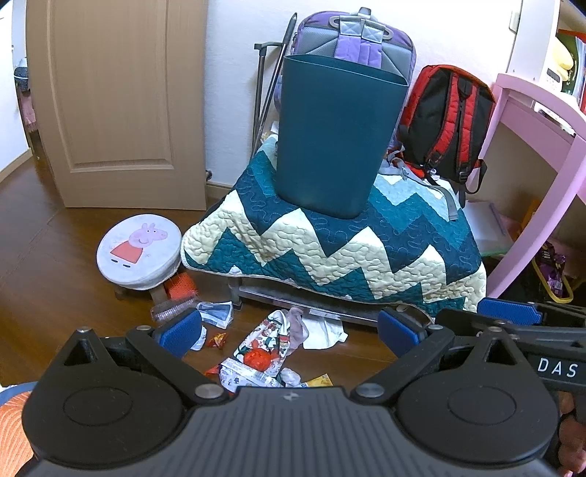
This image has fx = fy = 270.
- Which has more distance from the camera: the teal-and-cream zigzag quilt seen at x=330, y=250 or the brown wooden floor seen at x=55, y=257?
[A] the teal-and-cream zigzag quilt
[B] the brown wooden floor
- B
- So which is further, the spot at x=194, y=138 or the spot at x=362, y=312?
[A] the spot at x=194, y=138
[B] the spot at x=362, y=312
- A
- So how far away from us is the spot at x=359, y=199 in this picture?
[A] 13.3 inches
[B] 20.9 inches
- B
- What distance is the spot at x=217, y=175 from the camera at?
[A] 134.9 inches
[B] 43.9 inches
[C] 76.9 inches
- B
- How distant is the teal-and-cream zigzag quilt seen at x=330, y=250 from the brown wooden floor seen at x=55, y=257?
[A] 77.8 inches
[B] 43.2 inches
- B
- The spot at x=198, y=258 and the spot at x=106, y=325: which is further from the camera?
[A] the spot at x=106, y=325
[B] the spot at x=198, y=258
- A
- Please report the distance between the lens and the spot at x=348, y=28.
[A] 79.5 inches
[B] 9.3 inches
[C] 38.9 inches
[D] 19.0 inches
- D
